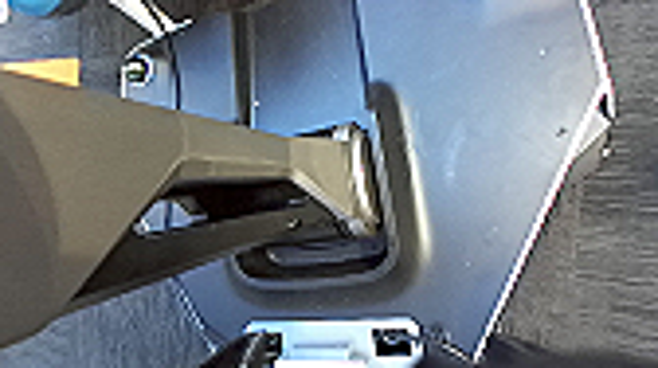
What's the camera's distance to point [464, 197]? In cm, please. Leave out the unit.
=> 38.0
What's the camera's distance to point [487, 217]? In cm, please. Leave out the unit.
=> 37.0
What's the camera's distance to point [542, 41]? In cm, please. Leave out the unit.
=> 36.3
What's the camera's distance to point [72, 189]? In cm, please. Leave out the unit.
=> 11.6
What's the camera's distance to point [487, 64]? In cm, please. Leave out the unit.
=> 38.1
